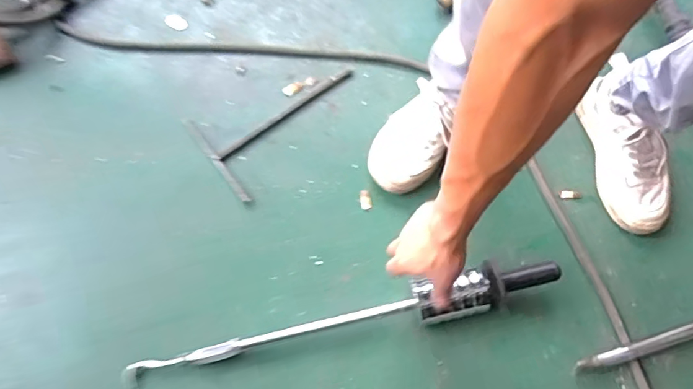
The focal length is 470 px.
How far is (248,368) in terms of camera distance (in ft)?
2.180

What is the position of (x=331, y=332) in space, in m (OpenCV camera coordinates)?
(-0.022, 0.199, 0.673)

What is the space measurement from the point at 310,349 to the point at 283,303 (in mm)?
79

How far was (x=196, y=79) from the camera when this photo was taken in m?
0.832

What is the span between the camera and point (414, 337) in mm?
680

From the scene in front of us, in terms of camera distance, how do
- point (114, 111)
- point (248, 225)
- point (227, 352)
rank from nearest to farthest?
1. point (227, 352)
2. point (248, 225)
3. point (114, 111)

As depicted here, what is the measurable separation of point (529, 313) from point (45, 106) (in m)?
0.874

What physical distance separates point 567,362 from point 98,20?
38.83 inches

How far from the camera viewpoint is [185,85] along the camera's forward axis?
82.8 cm

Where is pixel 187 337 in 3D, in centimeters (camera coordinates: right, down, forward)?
(-22.7, 20.4, 67.1)

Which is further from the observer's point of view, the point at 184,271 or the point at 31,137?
the point at 31,137

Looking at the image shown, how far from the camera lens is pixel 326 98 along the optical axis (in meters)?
0.812

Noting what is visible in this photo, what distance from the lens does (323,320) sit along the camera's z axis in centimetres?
66.1

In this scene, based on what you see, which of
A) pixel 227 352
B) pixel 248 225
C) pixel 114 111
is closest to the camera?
pixel 227 352

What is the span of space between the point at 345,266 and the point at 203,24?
0.526 metres

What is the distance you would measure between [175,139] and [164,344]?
13.07 inches

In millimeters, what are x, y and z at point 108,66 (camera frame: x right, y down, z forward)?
(-430, -232, 850)

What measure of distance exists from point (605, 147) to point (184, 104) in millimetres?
692

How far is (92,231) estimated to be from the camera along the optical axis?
0.747m

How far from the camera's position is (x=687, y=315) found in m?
0.703

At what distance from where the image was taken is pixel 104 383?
2.203 ft

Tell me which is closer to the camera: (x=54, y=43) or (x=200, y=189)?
(x=200, y=189)

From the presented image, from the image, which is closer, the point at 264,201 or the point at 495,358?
the point at 495,358
